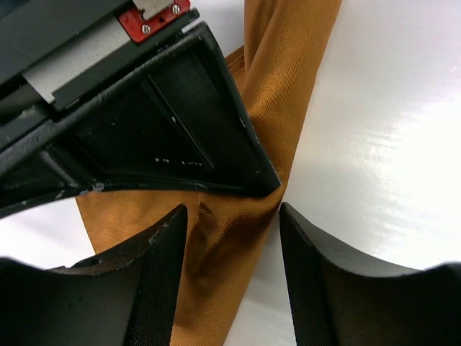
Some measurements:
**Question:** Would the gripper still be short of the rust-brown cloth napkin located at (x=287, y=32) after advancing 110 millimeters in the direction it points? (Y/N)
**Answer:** N.

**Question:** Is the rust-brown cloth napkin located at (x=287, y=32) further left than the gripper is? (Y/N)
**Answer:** N.

